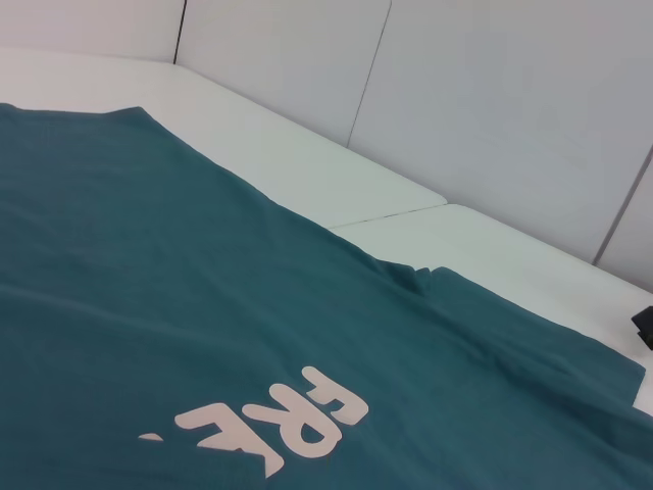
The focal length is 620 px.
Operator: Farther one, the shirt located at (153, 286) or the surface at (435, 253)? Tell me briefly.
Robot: The more distant is the surface at (435, 253).
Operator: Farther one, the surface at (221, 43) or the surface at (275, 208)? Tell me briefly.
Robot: The more distant is the surface at (221, 43).
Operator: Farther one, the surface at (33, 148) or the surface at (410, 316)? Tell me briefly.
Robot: The more distant is the surface at (33, 148).
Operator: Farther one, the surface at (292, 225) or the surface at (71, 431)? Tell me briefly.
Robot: The more distant is the surface at (292, 225).
